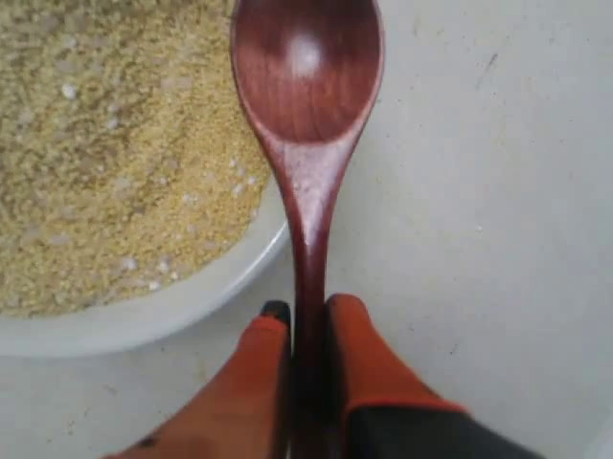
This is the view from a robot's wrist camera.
Distance (the grain located at (116, 163), pixel (28, 427)) (metres) ... 0.12
the bowl located at (173, 306) vs the wooden spoon located at (306, 143) farther ... bowl
the grain located at (116, 163) camera distance (metres) ... 0.13
Euclidean distance the wooden spoon located at (306, 143) to the bowl located at (173, 306) (metres) ... 0.07
camera-to-pixel (196, 57) distance (metres) ... 0.14
extra camera distance pixel (581, 212) compared to pixel (470, 163) (metres) ... 0.08
Distance (pixel (249, 405), pixel (61, 172)) (metres) ... 0.08
camera-to-pixel (34, 56) distance (metres) ... 0.11
